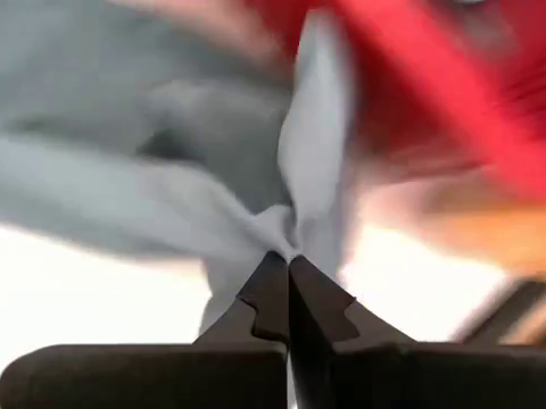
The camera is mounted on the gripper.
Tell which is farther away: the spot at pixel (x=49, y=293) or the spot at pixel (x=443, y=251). The spot at pixel (x=443, y=251).
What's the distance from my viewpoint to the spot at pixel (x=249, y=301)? 2.9 inches.
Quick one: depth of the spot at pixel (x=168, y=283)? 13.0 inches.
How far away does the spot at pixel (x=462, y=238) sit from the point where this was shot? 13.7 inches.
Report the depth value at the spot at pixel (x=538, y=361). 1.4 inches.
